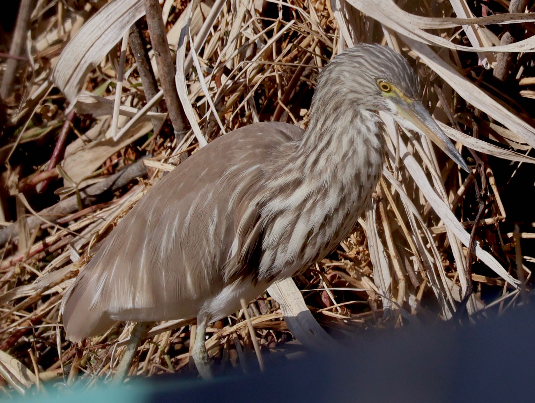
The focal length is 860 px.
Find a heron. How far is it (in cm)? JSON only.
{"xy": [250, 208], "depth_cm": 56.7}
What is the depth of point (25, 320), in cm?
70.0
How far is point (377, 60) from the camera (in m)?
0.518
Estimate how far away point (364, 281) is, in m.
0.681
